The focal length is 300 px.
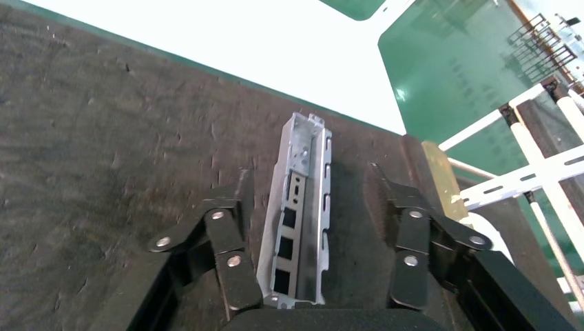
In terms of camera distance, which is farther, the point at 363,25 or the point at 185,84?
the point at 363,25

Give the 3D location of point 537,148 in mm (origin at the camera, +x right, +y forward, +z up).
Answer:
(635, 770, 53)

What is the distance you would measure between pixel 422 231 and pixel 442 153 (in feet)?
0.83

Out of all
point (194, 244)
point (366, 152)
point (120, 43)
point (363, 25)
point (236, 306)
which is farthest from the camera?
point (363, 25)

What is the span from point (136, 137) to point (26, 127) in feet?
0.15

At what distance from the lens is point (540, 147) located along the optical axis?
2.489ft

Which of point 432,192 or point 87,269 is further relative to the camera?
point 432,192

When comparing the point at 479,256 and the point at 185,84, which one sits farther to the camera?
the point at 185,84

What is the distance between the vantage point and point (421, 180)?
291mm

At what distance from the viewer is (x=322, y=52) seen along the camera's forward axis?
20.95 inches

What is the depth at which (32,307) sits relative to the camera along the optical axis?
0.12 m

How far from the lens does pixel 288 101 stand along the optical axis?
9.88 inches

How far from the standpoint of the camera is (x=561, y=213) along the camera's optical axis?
688mm

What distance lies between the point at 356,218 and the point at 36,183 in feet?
0.64

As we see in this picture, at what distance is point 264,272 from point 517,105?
0.96 m

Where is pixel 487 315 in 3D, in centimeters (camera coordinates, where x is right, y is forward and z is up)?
(5.8, 8.9, -4.4)

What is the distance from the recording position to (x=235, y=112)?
0.710 feet

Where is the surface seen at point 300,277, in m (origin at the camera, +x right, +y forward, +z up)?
(0.005, 0.170, -0.062)

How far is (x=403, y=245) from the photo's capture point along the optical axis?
100mm

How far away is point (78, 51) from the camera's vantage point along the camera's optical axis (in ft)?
0.58

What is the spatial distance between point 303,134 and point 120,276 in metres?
0.15

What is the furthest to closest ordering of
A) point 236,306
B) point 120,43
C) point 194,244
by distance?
point 120,43
point 194,244
point 236,306

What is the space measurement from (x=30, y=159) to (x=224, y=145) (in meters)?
0.10
